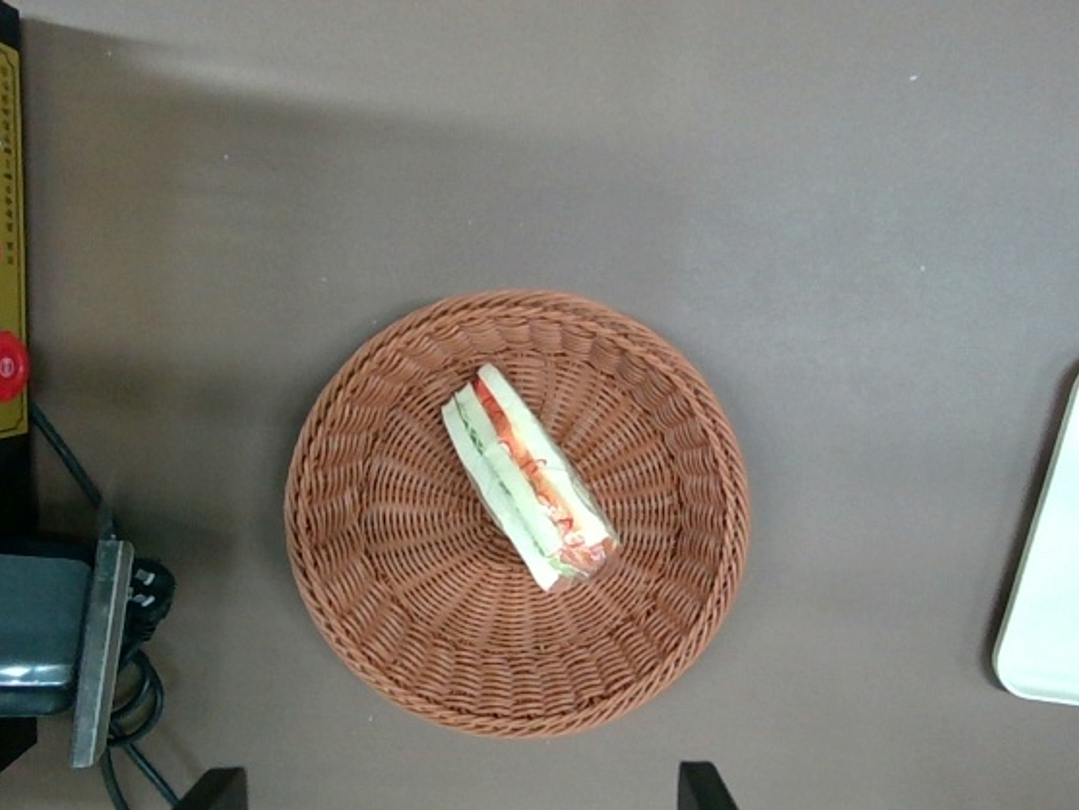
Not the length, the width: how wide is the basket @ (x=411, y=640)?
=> about 29.1 centimetres
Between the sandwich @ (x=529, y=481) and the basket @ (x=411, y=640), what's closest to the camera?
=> the sandwich
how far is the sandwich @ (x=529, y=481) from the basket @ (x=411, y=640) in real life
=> about 17.2 centimetres
